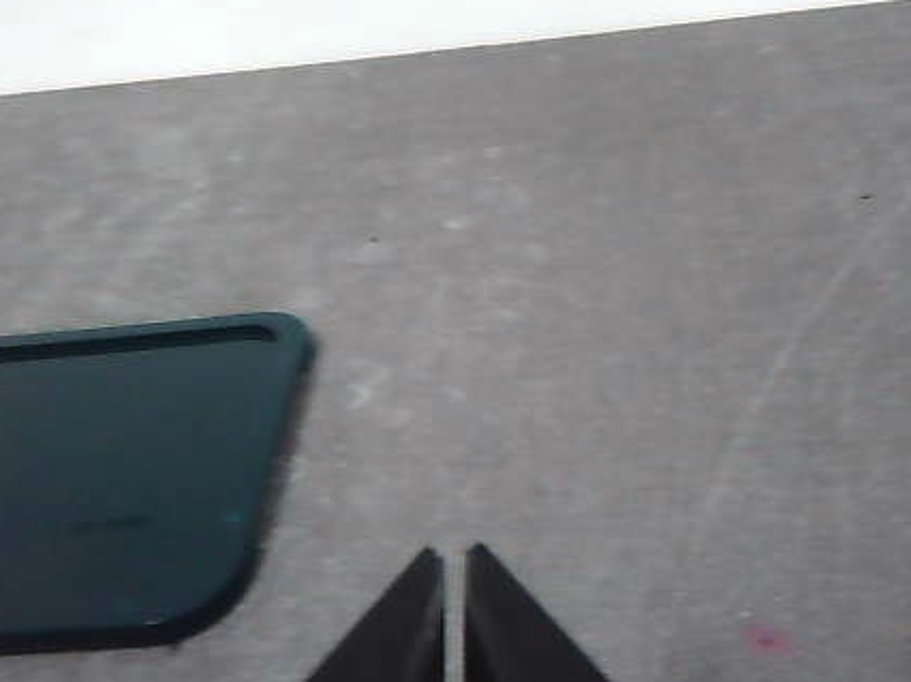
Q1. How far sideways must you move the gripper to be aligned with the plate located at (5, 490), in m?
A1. 0.151 left

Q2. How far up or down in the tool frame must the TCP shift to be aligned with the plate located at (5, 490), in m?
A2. 0.092 down

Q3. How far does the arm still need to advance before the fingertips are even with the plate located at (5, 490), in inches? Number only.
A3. 7.2

